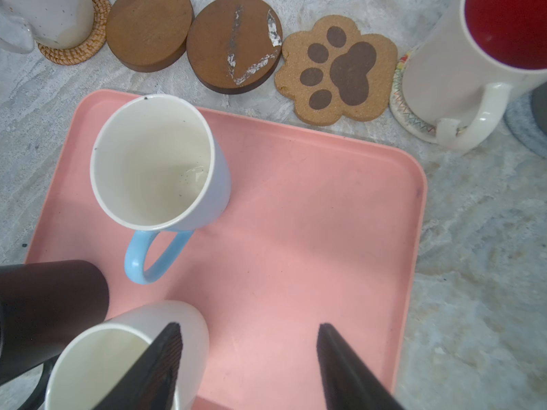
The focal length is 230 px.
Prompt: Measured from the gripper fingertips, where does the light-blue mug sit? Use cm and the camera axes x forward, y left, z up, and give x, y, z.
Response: (8.7, 9.2, 7.0)

